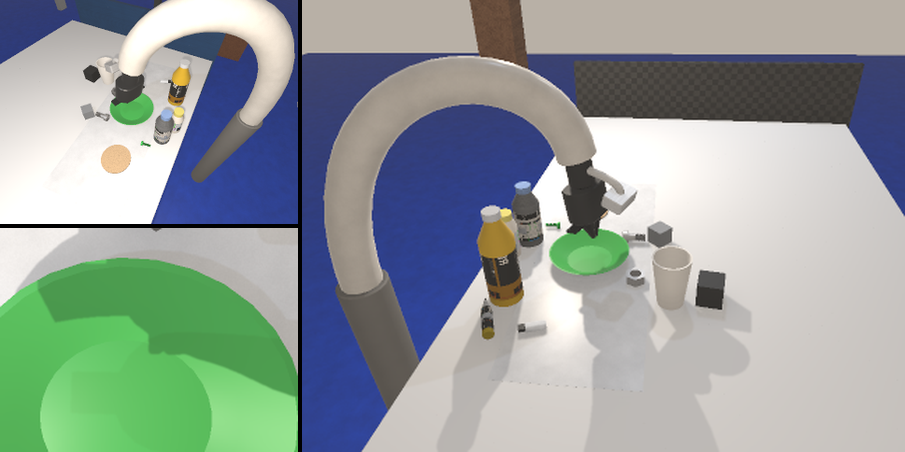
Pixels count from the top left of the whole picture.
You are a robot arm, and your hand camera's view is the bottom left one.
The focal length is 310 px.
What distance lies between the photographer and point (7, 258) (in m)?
0.138

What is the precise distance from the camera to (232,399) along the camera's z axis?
145 millimetres

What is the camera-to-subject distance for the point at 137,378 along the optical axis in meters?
0.146

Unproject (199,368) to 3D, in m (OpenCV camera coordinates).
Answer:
(0.023, 0.014, 0.145)

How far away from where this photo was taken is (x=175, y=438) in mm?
152

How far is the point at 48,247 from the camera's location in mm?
138

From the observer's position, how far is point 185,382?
0.484 ft

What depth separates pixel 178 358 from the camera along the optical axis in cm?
14.5

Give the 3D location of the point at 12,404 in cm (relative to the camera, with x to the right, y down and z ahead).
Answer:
(-6.5, 3.1, 13.8)

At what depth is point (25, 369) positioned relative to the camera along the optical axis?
0.445 feet
